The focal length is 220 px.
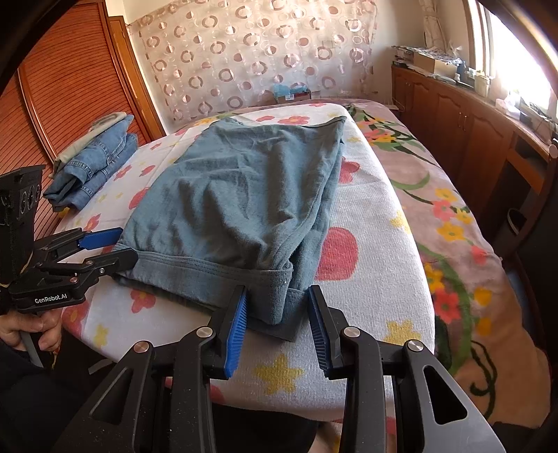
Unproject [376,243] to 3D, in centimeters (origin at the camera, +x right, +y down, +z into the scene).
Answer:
(8.1, -0.1, 16.8)

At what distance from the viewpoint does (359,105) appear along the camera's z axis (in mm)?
1216

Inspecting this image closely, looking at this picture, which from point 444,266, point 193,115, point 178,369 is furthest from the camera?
point 193,115

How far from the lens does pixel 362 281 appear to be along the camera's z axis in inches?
5.90

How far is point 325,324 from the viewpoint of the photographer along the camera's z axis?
90 mm

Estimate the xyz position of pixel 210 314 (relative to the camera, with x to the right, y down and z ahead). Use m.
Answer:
(-0.046, 0.050, 0.158)

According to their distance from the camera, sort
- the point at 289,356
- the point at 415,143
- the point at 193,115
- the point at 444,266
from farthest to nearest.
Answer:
the point at 193,115 > the point at 415,143 > the point at 444,266 > the point at 289,356

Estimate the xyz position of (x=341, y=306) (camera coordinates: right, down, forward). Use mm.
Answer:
(44, 40, 141)

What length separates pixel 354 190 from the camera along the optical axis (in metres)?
0.213

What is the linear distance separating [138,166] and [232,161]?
29.5 centimetres

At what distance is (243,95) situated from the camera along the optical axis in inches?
82.04

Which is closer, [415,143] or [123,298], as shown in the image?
[123,298]

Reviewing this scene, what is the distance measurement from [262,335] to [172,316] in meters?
0.076

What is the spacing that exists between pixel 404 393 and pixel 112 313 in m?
0.230

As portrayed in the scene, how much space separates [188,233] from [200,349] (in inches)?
5.42

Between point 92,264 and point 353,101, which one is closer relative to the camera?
point 92,264

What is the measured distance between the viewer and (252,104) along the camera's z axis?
7.070 ft

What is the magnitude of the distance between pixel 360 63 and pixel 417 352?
2.576 meters

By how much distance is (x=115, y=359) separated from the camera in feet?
0.476

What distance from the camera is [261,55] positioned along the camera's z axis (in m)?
1.717

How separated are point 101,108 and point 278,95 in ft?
5.261

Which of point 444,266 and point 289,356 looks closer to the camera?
point 289,356

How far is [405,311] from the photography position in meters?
0.127
